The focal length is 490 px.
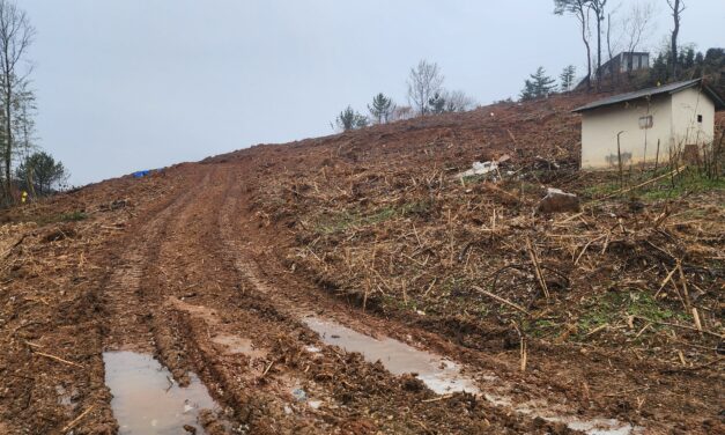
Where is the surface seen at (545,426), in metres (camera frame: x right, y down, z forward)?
(1.26, 1.44, 3.35)

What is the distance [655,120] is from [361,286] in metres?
10.6

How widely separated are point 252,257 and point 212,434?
19.5 ft

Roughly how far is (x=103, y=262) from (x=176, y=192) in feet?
30.5

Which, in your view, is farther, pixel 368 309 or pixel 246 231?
pixel 246 231

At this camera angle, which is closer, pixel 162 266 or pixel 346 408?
pixel 346 408

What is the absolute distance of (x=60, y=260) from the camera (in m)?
8.73

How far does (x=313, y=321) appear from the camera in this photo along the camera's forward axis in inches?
237

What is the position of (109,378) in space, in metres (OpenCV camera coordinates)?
(-2.27, 1.45, 4.35)

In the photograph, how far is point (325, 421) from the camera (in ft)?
11.5

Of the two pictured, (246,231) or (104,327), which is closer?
(104,327)

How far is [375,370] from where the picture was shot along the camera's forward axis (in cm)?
440

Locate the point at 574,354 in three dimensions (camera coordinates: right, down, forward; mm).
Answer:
(2095, 1356, 4805)

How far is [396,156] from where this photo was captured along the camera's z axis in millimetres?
19969

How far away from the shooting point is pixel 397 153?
68.5 ft

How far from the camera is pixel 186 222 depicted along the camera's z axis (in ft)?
40.4

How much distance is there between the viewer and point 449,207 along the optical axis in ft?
32.7

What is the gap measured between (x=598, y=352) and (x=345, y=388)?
2.59 metres

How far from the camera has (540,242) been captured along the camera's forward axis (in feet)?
23.9

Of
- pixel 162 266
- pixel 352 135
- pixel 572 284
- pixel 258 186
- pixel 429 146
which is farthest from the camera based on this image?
pixel 352 135

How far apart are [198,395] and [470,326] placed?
305 cm

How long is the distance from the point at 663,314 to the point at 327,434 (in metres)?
4.08

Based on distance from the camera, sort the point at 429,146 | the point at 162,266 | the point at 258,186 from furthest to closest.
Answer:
the point at 429,146 → the point at 258,186 → the point at 162,266
